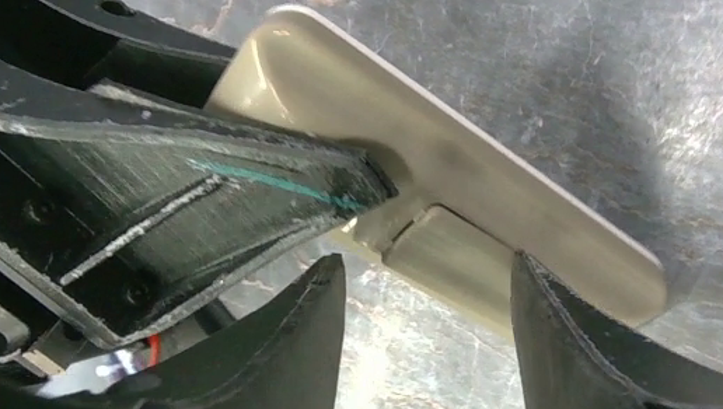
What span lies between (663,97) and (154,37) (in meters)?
0.139

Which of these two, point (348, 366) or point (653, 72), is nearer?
point (653, 72)

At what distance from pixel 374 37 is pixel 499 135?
2.83 inches

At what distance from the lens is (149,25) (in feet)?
0.536

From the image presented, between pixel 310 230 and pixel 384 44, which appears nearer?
pixel 310 230

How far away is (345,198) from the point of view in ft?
0.447

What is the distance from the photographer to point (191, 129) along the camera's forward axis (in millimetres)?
133

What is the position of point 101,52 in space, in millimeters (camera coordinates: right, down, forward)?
(-64, -38, 159)

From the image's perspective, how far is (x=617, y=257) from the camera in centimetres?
15.3

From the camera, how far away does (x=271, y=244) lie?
147 millimetres

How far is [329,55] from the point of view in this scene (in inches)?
5.17

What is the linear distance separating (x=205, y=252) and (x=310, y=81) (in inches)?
2.07

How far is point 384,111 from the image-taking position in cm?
13.4

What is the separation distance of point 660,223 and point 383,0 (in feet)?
0.450

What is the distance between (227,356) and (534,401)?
0.059m

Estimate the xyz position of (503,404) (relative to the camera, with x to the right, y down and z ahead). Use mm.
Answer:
(52, 73, 217)

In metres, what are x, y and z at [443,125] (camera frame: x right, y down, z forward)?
(0.019, -0.018, 0.138)

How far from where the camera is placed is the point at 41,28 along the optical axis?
0.159 m

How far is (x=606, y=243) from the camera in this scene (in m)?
0.152

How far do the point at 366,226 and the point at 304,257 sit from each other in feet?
0.492

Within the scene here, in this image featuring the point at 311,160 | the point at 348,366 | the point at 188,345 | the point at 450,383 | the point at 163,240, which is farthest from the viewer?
the point at 188,345

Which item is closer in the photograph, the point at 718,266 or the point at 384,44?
the point at 718,266

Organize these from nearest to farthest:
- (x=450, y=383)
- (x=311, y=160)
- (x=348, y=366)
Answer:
(x=311, y=160)
(x=450, y=383)
(x=348, y=366)
